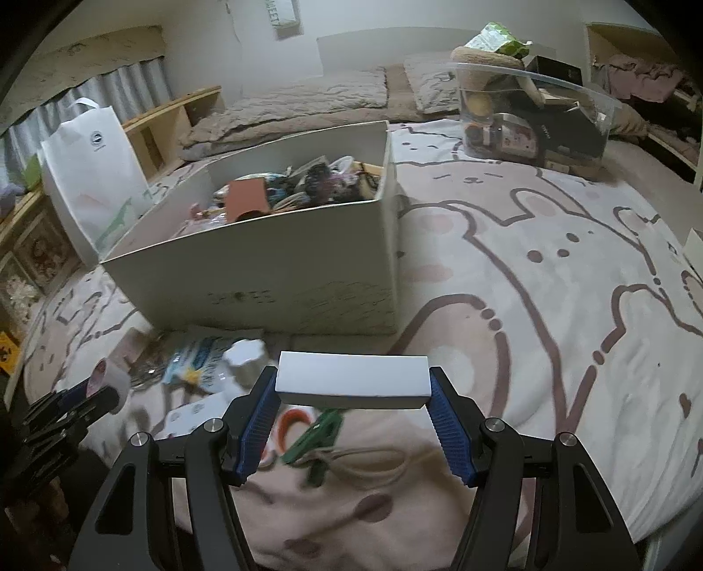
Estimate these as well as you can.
**Question:** Depth reading at point <327, 153>? A rough figure will do.
**Answer:** about 346 millimetres

**Question:** Find the depth of point <203, 437>. A rough figure will do.
**Answer:** about 63 millimetres

**Question:** Depth reading at point <465, 367>? A rough figure will do.
**Answer:** about 178 millimetres

**Question:** What is the distance between the camera and point <268, 193>? A rough figure will do.
**Answer:** about 298 millimetres

